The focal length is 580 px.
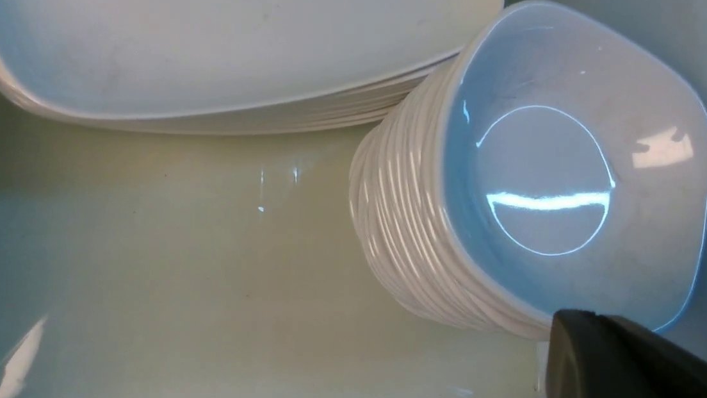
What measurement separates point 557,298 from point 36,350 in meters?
0.245

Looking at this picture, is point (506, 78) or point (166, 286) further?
point (166, 286)

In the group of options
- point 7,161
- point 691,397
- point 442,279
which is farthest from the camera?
point 7,161

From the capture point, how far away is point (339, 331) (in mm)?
329

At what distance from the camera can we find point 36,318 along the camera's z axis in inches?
11.46

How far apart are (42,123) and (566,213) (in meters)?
0.259

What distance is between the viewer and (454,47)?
0.932ft

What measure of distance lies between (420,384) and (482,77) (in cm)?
19.3

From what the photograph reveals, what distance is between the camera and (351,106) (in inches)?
11.49

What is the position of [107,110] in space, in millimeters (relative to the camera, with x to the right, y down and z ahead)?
(-96, -35, 232)

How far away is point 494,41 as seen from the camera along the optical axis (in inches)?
8.68

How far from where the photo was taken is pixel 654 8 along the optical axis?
0.302 meters

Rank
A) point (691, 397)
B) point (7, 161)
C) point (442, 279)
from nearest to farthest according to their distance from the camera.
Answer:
1. point (691, 397)
2. point (442, 279)
3. point (7, 161)

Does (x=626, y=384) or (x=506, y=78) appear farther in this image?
(x=506, y=78)

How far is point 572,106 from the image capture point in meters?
0.241

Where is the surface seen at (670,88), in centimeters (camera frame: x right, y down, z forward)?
(13.3, -4.6, 23.8)

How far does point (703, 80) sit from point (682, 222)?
0.082m

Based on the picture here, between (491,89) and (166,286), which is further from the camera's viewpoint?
(166,286)

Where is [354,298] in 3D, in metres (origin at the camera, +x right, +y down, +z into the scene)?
(0.001, 0.058, 0.333)

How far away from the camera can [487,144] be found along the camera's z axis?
0.751ft

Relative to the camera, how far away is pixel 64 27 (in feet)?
0.786

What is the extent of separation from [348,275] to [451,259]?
0.445ft

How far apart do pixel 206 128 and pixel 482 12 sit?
14.8 cm
